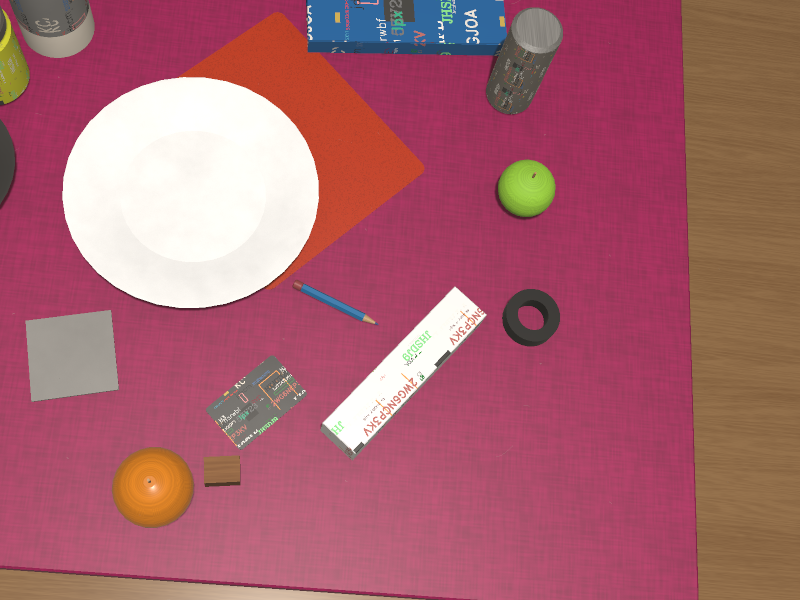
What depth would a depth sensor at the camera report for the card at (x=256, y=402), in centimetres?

101.9cm

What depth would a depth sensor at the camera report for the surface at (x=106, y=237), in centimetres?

104.1cm

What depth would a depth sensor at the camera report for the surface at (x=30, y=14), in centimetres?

103.4cm

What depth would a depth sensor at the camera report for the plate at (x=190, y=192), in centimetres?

107.5cm

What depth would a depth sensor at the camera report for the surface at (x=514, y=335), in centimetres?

106.1cm

